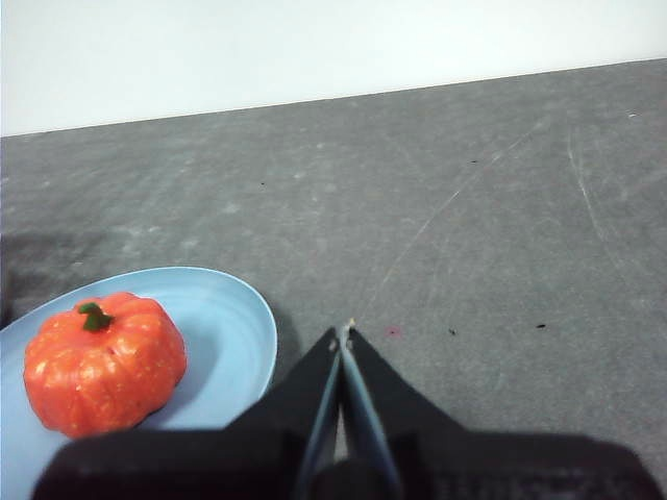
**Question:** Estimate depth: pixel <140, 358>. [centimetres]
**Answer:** The camera is 23.8 centimetres from pixel <140, 358>.

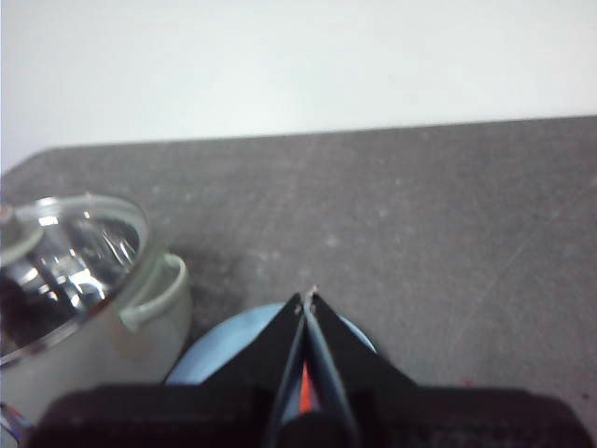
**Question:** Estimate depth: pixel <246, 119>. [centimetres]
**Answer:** The camera is 84.3 centimetres from pixel <246, 119>.

